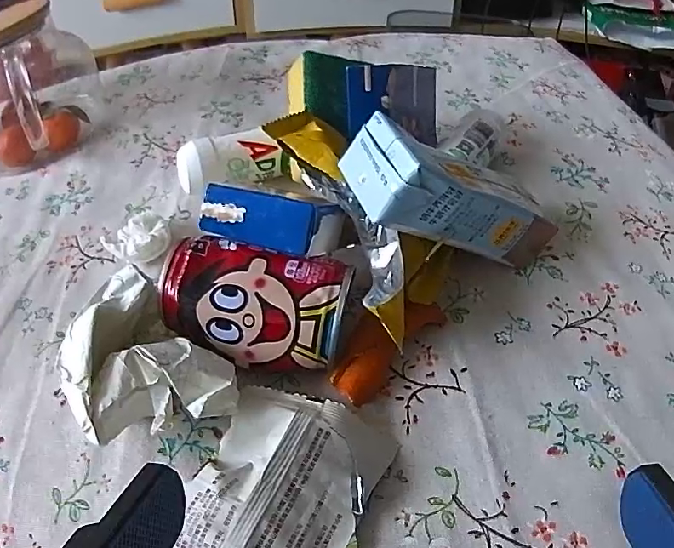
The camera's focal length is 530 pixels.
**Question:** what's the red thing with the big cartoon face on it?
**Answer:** It's a red drink can lying on its side.

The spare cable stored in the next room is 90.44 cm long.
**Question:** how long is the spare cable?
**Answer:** 90.44 cm

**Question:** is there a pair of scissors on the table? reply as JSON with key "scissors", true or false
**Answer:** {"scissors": false}

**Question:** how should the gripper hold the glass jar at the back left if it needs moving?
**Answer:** gently, keep it upright

**Question:** Checking: how far is point x=396, y=408 from my camera right now? (Unit: cm)
**Answer:** ~22.0cm

